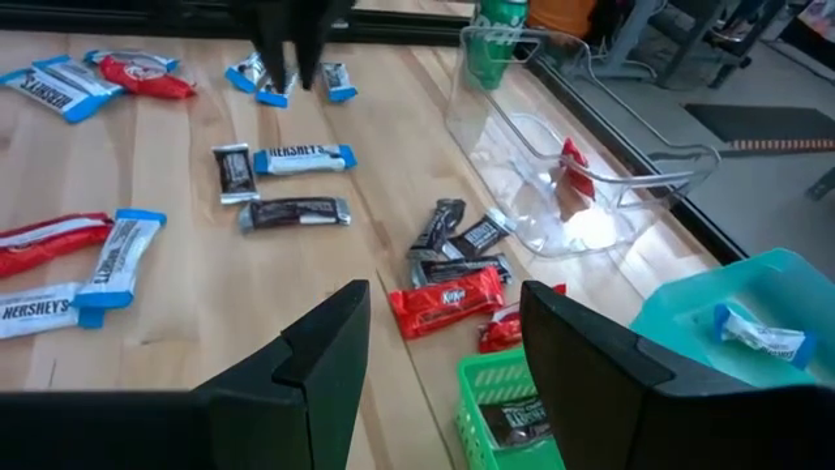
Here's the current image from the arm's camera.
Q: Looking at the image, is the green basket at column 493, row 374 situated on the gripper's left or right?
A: right
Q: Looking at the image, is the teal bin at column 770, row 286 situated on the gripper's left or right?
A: right
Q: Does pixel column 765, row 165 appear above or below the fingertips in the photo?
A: above
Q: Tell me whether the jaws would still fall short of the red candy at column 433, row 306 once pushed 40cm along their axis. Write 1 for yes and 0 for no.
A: 0
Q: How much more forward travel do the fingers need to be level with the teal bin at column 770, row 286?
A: ~246mm
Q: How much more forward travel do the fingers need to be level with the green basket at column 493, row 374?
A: ~115mm
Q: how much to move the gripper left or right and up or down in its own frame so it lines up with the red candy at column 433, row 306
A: right by 2mm, down by 105mm
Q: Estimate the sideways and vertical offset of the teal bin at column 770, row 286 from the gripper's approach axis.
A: right by 311mm, down by 125mm
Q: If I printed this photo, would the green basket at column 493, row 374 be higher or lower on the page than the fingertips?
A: lower
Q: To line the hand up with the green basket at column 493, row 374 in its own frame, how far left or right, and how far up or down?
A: right by 36mm, down by 114mm
